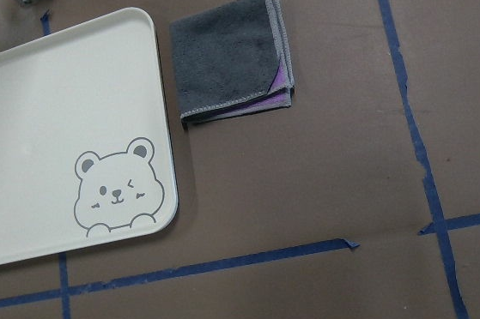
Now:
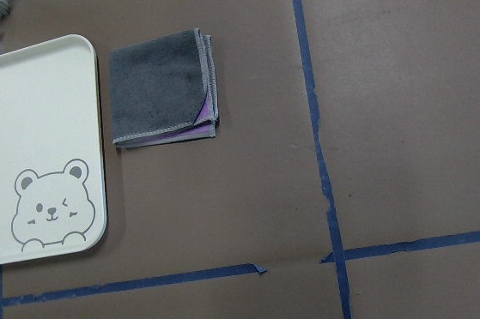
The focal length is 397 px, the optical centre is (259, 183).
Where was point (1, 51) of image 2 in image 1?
[51, 30]
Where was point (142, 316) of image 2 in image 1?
[223, 300]
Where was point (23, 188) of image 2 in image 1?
[84, 171]
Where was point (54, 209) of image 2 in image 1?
[119, 191]
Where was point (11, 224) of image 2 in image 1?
[73, 209]
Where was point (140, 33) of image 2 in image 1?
[200, 2]
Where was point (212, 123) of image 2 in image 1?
[287, 91]
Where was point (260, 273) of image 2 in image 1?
[352, 248]
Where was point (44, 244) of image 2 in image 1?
[110, 228]
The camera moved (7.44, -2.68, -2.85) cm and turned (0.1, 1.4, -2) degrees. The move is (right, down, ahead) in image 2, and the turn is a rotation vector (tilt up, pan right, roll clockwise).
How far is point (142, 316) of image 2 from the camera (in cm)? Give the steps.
In image 1: (223, 300)
Lens distortion: small
Corrected for the turn = (223, 300) rotated by (-0.1, -1.4, 2) degrees = (209, 300)
Disparity in x = 209 - 142 = 67 px
Pixels from centre = 209 - 259 = -50 px
Depth = (focal length * move right - pixels from centre * move ahead) / disparity = (397 * 7.44 - (-50) * (-2.85)) / 67 = (2953.68 - 142.5) / 67 = 2811.18 / 67 = 42.0 cm
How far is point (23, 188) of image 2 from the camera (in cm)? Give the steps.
In image 1: (84, 171)
Lens distortion: small
Corrected for the turn = (84, 171) rotated by (-0.1, -1.4, 2) degrees = (73, 165)
Disparity in x = 73 - 23 = 50 px
Pixels from centre = 73 - 259 = -186 px
Depth = (focal length * move right - pixels from centre * move ahead) / disparity = (397 * 7.44 - (-186) * (-2.85)) / 50 = (2953.68 - 530.1) / 50 = 2423.58 / 50 = 48.5 cm
